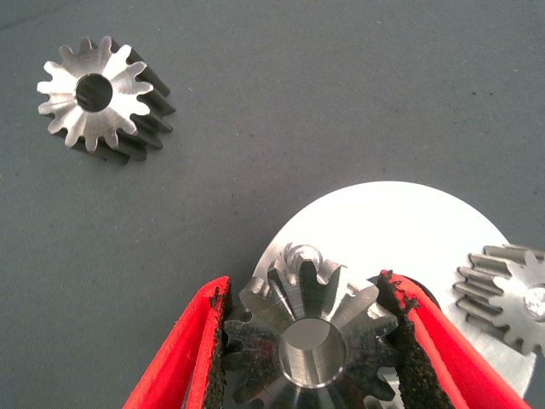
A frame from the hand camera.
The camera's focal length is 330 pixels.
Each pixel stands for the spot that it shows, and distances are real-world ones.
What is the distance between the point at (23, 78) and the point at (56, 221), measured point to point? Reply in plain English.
Straight-line distance, the point at (23, 78) to the point at (56, 221): 7.7 cm.

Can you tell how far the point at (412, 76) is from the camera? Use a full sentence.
The distance between the camera and the point at (412, 76) comes out to 16.4 cm.

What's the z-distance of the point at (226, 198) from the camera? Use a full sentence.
The distance from the camera to the point at (226, 198) is 16.3 cm.

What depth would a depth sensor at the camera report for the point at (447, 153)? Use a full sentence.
Relative to the camera, the point at (447, 153) sits at a depth of 16.2 cm.

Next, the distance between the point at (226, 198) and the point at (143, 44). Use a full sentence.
Between the point at (226, 198) and the point at (143, 44), the distance is 9.0 cm.

